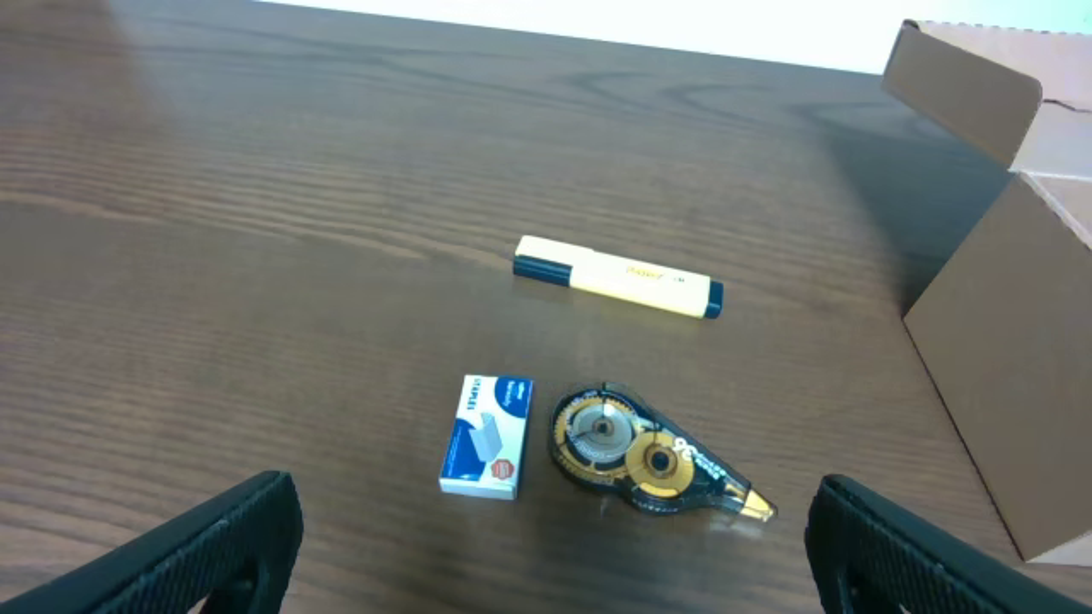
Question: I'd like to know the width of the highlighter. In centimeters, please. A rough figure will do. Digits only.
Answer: 2

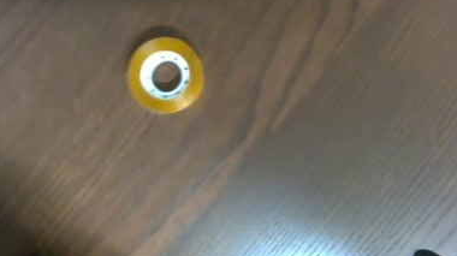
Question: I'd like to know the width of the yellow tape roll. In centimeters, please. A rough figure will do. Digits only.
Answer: 6

